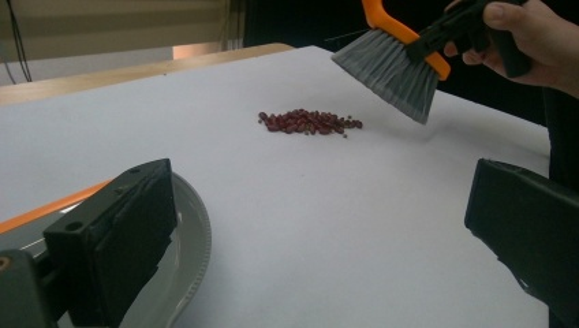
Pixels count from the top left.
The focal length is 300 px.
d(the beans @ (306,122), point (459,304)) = 25.2 centimeters
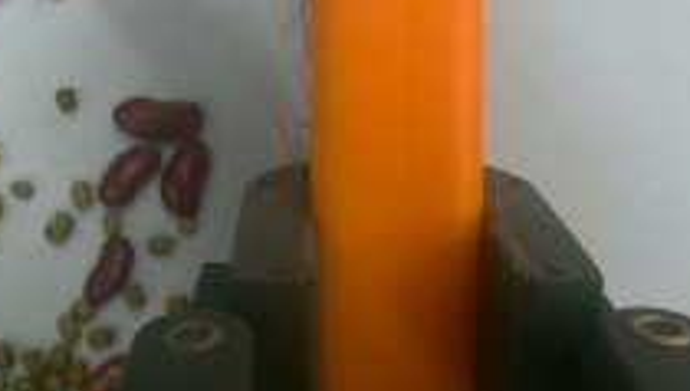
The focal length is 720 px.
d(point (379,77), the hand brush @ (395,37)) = 0.5 centimeters
